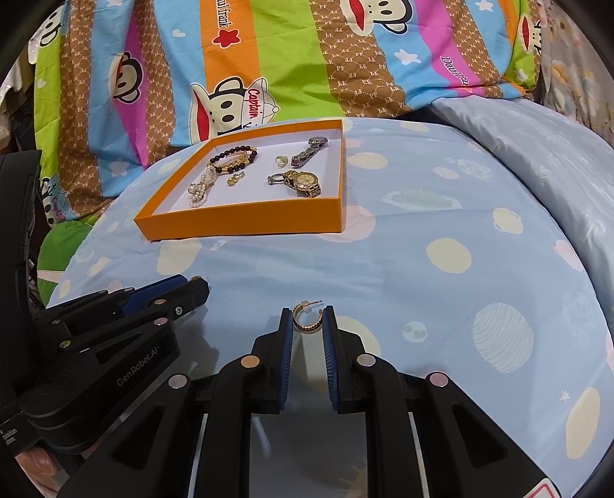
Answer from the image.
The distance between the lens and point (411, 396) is 6 centimeters.
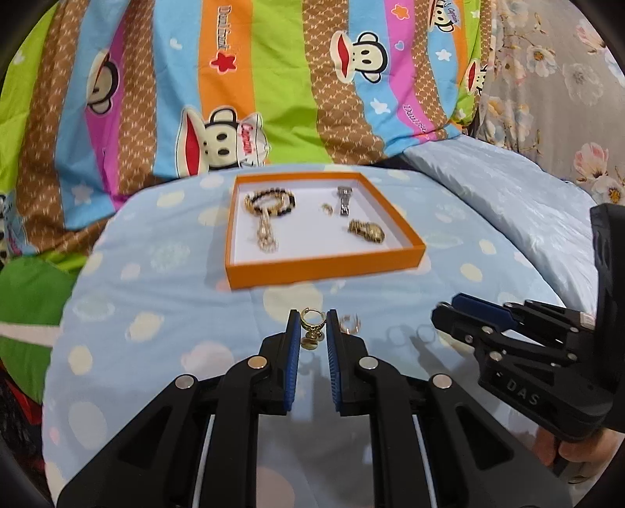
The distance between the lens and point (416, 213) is 36 centimeters.
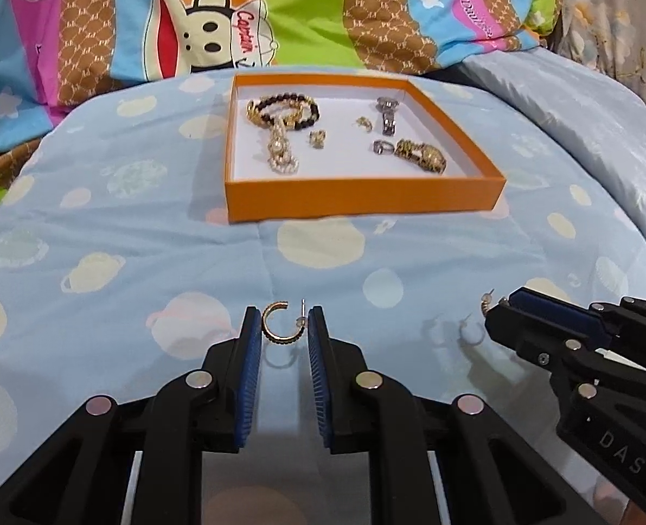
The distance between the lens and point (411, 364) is 16 centimeters.
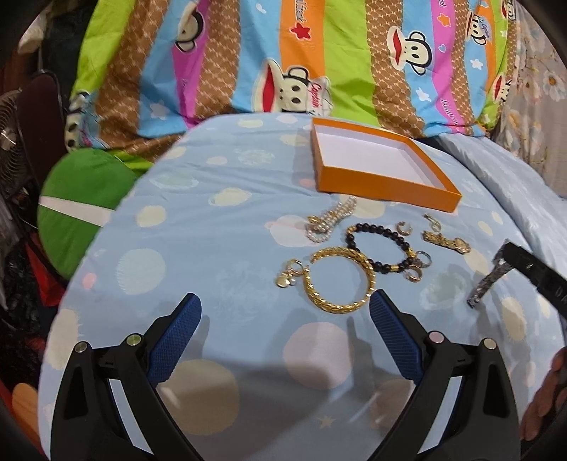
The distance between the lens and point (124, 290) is 14 centimeters.
